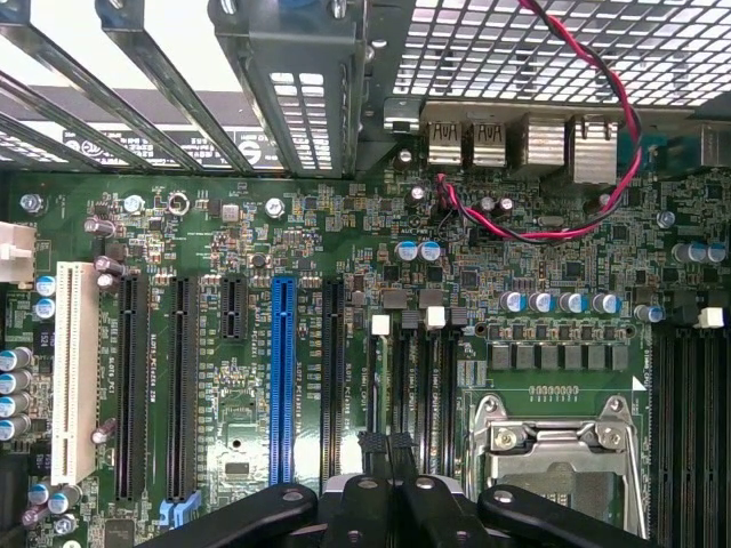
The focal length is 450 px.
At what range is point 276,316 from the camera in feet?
0.60

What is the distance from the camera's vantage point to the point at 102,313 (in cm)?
18.7

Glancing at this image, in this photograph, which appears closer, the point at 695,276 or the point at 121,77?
the point at 121,77

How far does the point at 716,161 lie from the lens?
0.17 m

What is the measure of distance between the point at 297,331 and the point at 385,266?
4.6 cm

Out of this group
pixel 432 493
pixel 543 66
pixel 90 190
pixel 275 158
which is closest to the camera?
pixel 432 493

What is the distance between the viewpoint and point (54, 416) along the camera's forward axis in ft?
0.56

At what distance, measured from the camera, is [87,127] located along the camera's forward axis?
0.451ft

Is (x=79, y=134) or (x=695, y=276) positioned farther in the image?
(x=695, y=276)

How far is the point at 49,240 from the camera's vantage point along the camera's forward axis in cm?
18.7

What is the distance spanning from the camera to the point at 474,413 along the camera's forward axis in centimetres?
19.3

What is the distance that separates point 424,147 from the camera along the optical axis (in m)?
0.19

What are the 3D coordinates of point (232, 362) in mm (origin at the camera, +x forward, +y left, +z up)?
(190, 56, -35)

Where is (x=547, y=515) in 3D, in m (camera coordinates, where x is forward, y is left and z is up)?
(0.087, -0.036, -0.046)

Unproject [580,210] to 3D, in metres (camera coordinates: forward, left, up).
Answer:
(0.198, -0.096, 0.030)

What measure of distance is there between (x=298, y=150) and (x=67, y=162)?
9.6cm

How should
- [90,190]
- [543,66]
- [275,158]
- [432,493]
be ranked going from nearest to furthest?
[432,493] < [543,66] < [275,158] < [90,190]

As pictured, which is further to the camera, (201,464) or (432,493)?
(201,464)

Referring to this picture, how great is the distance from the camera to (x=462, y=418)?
0.634 feet

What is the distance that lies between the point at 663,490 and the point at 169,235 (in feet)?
0.79

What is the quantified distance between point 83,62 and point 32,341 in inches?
5.35

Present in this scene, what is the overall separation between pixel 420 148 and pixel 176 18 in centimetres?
12.4

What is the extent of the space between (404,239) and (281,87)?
3.96 inches
